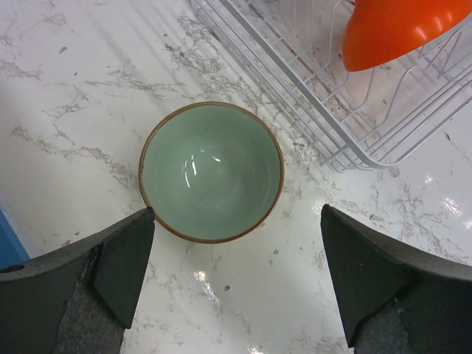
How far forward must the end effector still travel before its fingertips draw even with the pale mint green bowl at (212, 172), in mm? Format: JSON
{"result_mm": 106}
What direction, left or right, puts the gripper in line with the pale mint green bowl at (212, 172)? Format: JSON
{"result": "left"}
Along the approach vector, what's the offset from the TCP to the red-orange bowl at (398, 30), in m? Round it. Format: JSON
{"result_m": 0.16}
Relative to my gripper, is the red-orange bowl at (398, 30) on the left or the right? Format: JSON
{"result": "right"}
